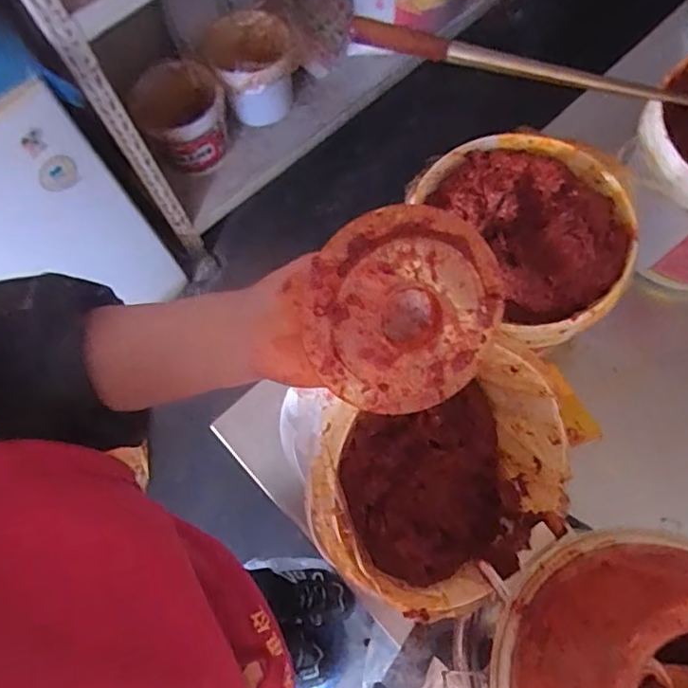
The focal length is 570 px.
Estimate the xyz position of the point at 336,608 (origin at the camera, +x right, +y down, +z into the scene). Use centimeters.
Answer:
(-1.3, 51.6, 111.8)

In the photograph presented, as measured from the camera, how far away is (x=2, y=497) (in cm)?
19.0

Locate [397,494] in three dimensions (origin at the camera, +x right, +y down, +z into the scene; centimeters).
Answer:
(5.0, 14.0, 53.2)

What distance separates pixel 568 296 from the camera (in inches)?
22.49

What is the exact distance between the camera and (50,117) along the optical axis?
3.586 ft

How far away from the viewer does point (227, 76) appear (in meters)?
1.619

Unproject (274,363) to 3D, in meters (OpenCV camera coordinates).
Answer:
(-0.039, 0.011, 0.328)

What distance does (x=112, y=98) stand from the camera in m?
1.204

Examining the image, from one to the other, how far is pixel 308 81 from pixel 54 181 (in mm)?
861

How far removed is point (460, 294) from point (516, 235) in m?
0.327

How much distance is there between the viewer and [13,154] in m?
1.131

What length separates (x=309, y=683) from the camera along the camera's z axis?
1.086 meters

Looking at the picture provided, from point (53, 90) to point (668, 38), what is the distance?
46.98 inches

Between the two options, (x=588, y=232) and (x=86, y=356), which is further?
(x=588, y=232)

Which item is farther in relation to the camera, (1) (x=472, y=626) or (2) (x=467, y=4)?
(2) (x=467, y=4)

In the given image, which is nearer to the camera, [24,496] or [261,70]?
[24,496]

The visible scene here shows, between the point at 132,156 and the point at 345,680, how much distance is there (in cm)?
122.7

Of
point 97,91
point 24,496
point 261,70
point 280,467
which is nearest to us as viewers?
point 24,496

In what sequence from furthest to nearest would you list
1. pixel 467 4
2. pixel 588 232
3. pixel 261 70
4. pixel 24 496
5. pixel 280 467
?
pixel 467 4, pixel 261 70, pixel 280 467, pixel 588 232, pixel 24 496

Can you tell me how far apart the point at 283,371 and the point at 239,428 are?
0.441 metres

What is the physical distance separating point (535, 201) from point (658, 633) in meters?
0.432

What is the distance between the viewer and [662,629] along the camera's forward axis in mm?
315

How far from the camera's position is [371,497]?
21.31 inches
